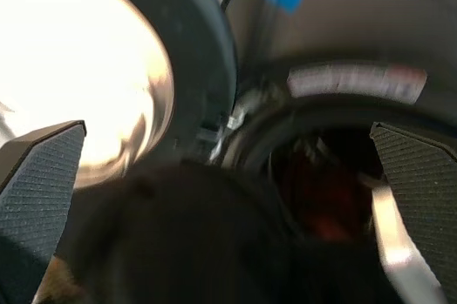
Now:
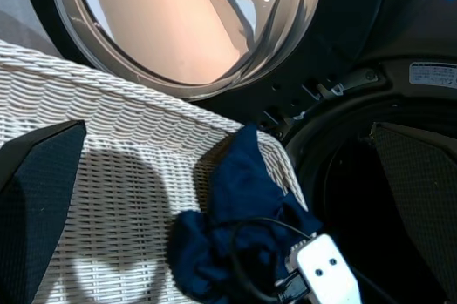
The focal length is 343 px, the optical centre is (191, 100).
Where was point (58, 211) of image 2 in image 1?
on the gripper
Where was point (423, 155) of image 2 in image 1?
on the gripper
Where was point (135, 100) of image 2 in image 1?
hidden
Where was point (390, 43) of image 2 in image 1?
[262, 61]
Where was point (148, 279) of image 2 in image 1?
out of view
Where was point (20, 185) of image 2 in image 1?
on the gripper
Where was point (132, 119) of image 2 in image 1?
hidden
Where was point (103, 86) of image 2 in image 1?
out of view
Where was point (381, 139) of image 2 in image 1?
on the gripper
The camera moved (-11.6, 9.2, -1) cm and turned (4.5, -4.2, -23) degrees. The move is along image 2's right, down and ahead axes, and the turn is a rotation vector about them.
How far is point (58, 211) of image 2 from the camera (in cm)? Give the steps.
Same point in image 1: it moves with the camera, so can't triangulate
Depth: about 9.3 cm
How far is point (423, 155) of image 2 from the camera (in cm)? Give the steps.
Same point in image 1: it moves with the camera, so can't triangulate
Depth: about 8.3 cm
